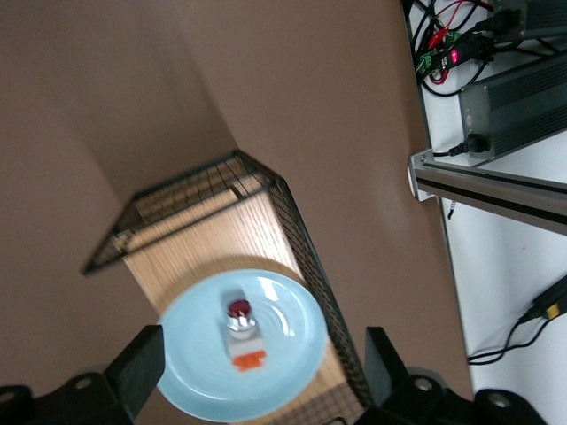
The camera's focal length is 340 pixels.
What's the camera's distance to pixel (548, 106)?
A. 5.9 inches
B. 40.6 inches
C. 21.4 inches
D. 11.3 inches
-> C
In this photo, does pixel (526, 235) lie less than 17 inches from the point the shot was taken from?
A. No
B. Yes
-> A
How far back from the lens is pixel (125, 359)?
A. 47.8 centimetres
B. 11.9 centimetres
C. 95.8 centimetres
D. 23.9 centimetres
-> B
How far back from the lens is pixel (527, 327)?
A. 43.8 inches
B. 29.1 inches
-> B
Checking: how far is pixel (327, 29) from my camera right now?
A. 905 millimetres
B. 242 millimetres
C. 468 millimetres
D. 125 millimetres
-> C
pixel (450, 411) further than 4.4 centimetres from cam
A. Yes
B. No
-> A
